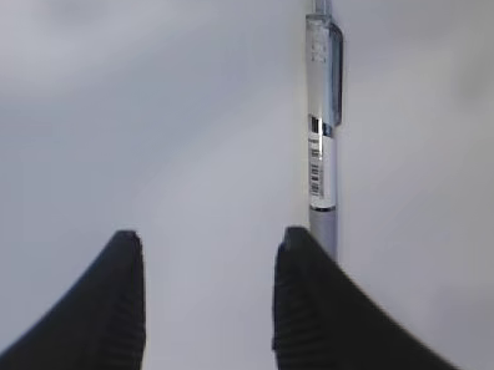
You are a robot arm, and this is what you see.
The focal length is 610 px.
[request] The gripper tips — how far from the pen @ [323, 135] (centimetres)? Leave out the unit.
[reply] 15.2
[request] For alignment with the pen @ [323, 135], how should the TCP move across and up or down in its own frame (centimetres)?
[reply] right by 5.2, then down by 4.3
